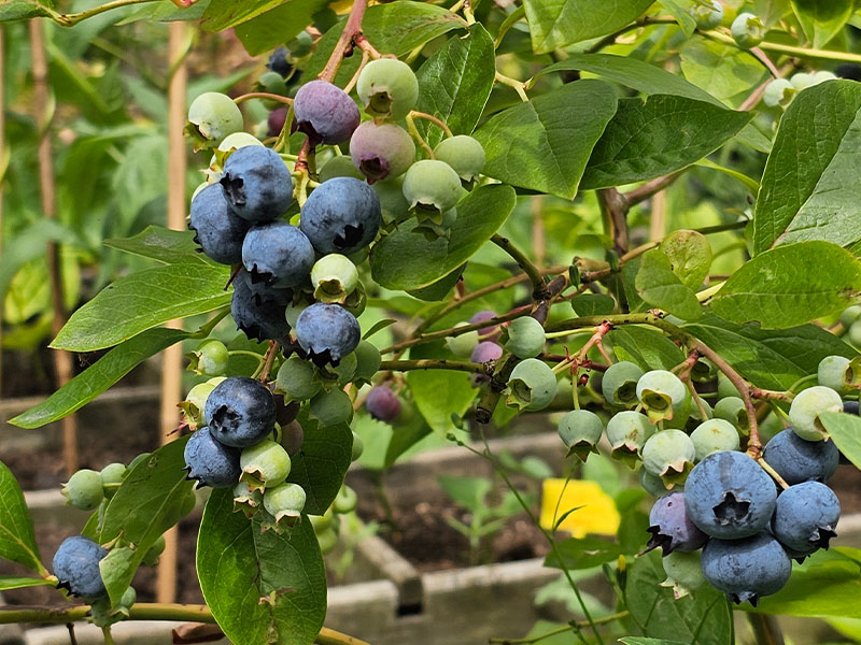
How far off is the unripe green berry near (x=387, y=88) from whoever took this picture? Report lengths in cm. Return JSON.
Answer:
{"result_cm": 24.7}
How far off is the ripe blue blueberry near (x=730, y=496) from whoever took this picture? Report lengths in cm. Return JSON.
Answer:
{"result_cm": 24.1}
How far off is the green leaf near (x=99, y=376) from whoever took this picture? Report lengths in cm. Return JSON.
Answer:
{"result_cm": 28.6}
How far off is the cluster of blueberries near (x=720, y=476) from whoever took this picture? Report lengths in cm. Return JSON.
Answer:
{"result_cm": 24.2}
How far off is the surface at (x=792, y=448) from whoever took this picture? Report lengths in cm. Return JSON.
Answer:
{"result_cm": 25.3}
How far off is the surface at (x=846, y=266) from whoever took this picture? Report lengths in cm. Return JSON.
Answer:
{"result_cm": 24.8}
